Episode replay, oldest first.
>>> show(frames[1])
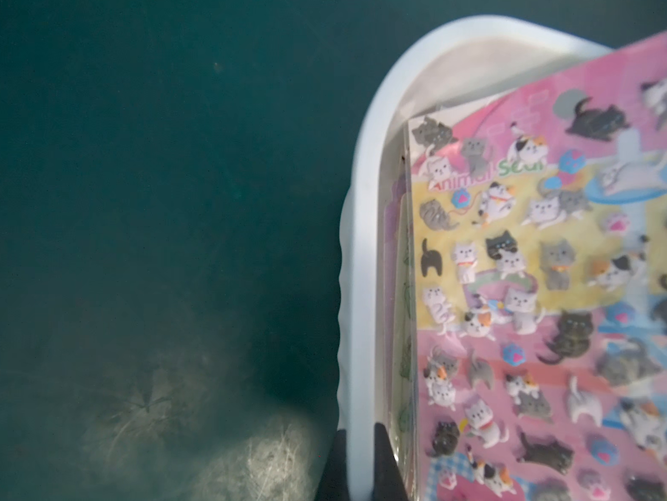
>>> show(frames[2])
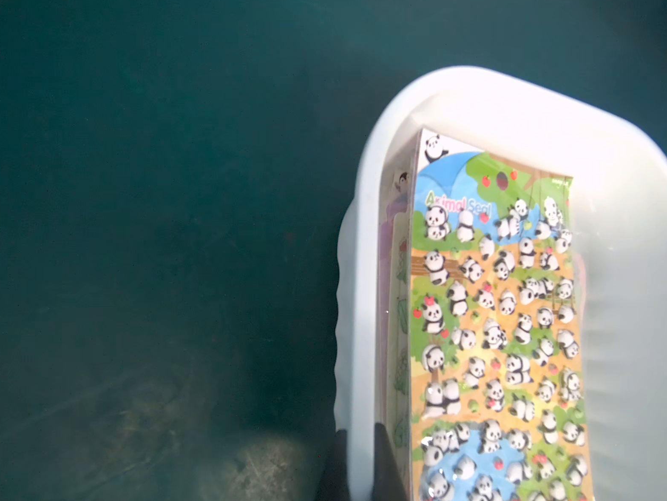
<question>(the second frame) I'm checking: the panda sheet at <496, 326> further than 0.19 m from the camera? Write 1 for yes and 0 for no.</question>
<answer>0</answer>
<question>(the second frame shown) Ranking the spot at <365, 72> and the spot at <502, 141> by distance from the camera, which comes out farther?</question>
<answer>the spot at <365, 72></answer>
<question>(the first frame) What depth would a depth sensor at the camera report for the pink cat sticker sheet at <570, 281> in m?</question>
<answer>0.083 m</answer>
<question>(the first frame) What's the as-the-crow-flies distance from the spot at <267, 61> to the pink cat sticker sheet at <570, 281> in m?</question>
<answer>0.140 m</answer>
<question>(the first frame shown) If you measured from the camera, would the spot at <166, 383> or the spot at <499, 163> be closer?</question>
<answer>the spot at <499, 163></answer>
